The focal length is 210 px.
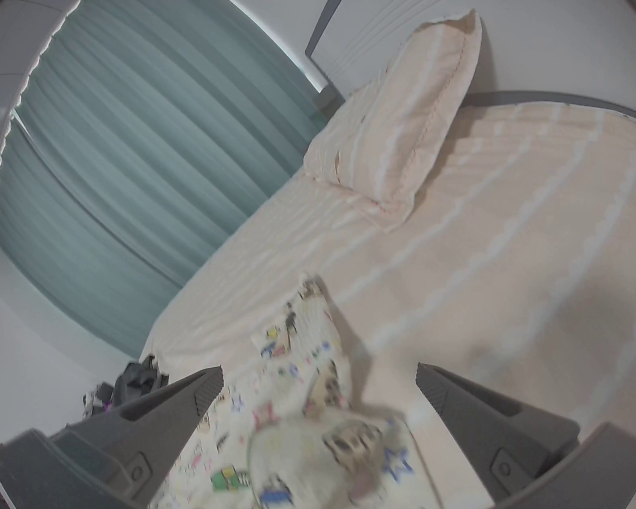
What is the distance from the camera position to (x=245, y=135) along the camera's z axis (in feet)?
3.902

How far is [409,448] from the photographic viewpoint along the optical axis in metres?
0.099

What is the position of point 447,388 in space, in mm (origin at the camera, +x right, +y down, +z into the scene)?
(49, 49, 60)

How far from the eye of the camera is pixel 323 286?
286 millimetres

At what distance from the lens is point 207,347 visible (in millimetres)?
401

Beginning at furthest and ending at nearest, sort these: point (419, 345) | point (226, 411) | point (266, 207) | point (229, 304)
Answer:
1. point (266, 207)
2. point (229, 304)
3. point (226, 411)
4. point (419, 345)

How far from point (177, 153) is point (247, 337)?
137.5cm

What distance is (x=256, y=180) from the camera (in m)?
1.332

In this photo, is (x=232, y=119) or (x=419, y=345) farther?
(x=232, y=119)

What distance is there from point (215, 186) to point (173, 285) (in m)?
0.934

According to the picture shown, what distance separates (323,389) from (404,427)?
0.072m

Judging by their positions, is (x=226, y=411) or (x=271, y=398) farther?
(x=226, y=411)

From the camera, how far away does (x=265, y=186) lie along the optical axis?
4.476 feet

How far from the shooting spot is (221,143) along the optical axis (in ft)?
3.830

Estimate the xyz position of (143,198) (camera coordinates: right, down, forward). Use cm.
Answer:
(-122.8, -41.3, 117.0)

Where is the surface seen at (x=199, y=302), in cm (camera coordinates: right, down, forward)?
(-45.1, 17.8, 70.1)

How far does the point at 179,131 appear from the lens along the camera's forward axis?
1.049m

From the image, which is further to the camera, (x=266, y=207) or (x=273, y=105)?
(x=273, y=105)

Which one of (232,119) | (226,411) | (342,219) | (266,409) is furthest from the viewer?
(232,119)

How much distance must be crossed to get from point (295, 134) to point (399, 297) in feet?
4.568

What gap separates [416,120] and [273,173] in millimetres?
1208

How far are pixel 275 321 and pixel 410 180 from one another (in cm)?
29.3

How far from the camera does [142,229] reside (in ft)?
4.120
